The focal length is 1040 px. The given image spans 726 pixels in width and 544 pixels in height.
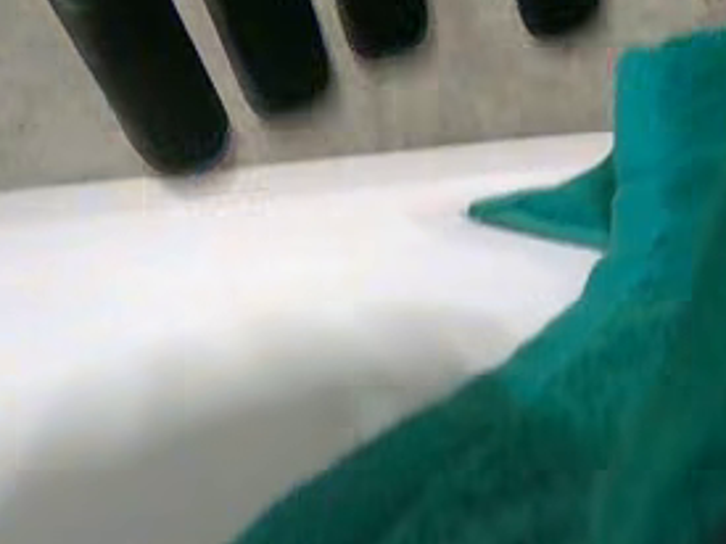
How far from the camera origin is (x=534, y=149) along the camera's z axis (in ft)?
1.92

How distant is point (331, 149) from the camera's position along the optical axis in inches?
24.11

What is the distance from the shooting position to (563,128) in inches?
24.73

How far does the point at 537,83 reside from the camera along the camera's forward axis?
62.1 centimetres

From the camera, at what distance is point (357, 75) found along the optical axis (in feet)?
1.99

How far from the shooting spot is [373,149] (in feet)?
2.02

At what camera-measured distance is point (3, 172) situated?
1.944 feet

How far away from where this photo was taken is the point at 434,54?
2.000ft

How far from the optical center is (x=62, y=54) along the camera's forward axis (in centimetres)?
58.3
